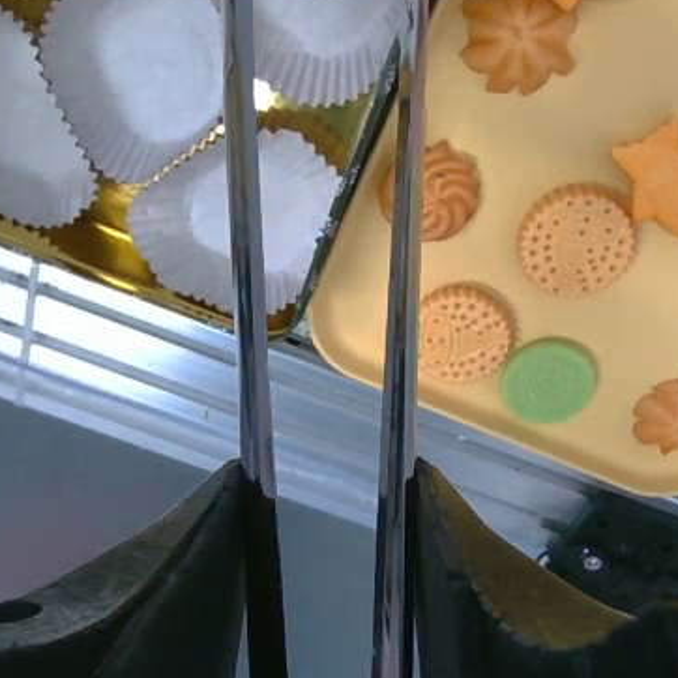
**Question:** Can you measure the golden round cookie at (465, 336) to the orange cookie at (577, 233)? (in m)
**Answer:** 0.07 metres.

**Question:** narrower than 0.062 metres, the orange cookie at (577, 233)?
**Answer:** Yes.

